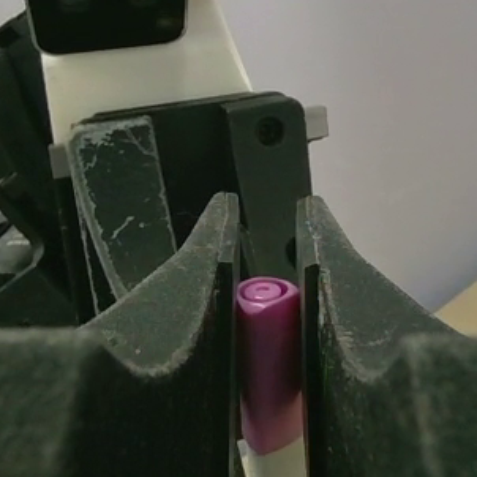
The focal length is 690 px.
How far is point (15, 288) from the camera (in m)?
0.255
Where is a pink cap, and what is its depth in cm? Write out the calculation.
Location: (267, 296)
Opposite edges: (267, 278), (272, 450)
Size in pixels = sqrt((272 - 267)**2 + (450 - 278)**2) = 172 px
Real size ~ 2.8 cm
Depth = focal length * real size / size in pixels = 690 * 2.8 / 172 = 11.2 cm
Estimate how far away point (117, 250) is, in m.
0.152
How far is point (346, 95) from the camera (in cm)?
74.6
